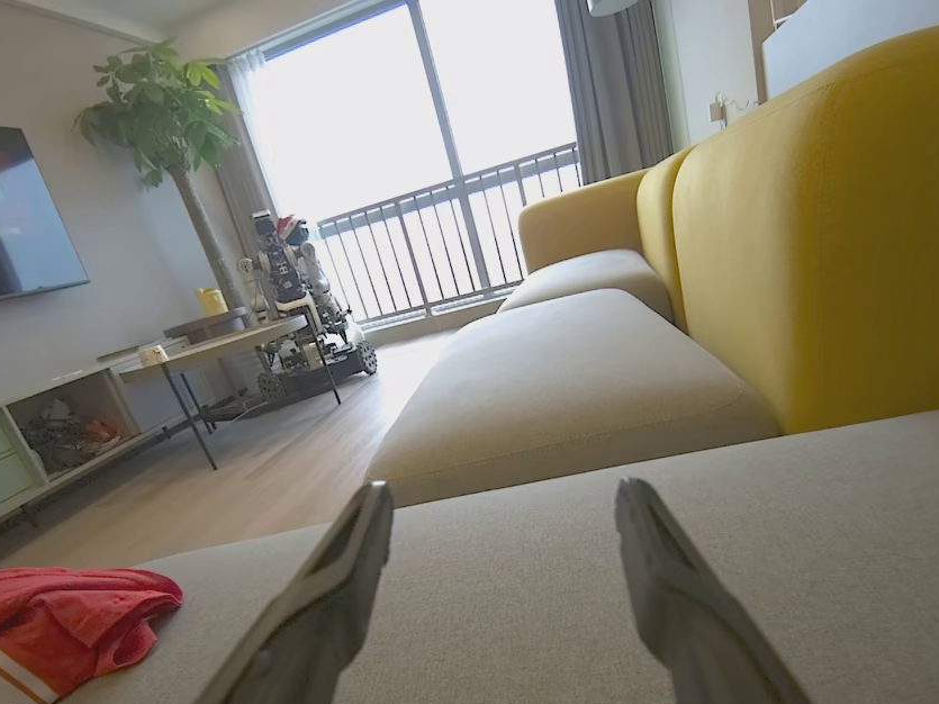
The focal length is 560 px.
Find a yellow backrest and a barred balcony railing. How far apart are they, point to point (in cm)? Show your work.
Yellow backrest: at (905, 206), depth ~ 50.7 cm
Barred balcony railing: at (421, 254), depth ~ 357.3 cm
Gap in the image plane ~ 113.9 cm
Depth gap = 357.3 - 50.7 = 306.6 cm
Distance = sqrt(gap in the image plane**2 + depth gap**2) = sqrt(113.9**2 + 306.6**2) = 327.1 cm
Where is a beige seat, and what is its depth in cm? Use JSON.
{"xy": [570, 389], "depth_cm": 81.1}
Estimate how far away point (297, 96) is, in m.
3.376
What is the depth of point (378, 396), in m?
2.464
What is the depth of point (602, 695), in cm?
26.4
